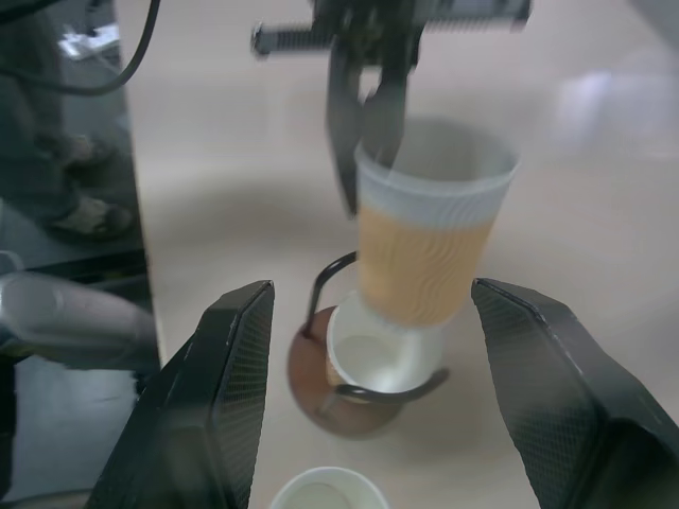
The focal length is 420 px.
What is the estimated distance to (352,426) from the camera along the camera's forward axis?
32.0cm

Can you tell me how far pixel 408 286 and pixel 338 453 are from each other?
177 mm

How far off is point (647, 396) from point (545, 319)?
0.018 meters

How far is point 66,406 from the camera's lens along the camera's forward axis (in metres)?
0.991

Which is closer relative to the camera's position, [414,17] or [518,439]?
[518,439]

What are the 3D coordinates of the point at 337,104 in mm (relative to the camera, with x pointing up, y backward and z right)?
(62, -172, 2)

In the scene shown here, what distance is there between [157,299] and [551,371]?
0.343m

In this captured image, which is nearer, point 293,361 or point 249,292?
point 249,292

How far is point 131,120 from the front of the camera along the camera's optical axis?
17.41 inches

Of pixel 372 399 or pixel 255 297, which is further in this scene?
pixel 372 399

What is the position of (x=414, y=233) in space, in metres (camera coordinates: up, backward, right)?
(0.009, -0.175, 0.033)

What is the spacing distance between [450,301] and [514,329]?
0.131 meters

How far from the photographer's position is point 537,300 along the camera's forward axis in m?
0.080

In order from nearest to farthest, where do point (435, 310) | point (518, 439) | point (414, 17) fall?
point (518, 439) < point (414, 17) < point (435, 310)

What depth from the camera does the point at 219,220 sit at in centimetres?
39.5

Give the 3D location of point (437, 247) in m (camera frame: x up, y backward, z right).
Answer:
(0.003, -0.179, 0.044)

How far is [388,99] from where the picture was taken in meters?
0.172

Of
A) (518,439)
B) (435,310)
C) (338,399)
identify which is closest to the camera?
(518,439)

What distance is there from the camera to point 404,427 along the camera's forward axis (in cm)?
32.5

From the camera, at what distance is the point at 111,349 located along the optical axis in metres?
0.483

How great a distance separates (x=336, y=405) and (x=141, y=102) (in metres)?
0.375

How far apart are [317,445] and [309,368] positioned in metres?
0.057

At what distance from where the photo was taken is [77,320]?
436 millimetres
